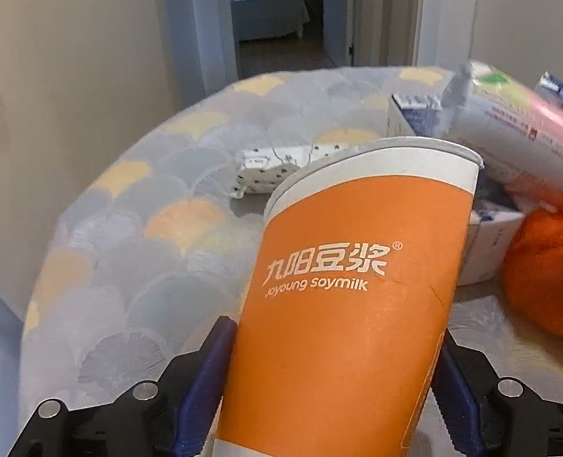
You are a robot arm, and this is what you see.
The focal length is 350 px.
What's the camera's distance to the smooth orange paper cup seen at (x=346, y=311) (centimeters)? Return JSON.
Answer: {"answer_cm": 8.8}
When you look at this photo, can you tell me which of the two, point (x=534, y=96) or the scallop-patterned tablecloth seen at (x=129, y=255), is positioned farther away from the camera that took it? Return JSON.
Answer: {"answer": "scallop-patterned tablecloth seen at (x=129, y=255)"}
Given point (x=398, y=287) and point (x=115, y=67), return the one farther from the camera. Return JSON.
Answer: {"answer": "point (x=115, y=67)"}
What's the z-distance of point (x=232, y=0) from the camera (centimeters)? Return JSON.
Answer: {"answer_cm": 191.2}
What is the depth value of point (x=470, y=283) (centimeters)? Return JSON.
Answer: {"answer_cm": 17.7}
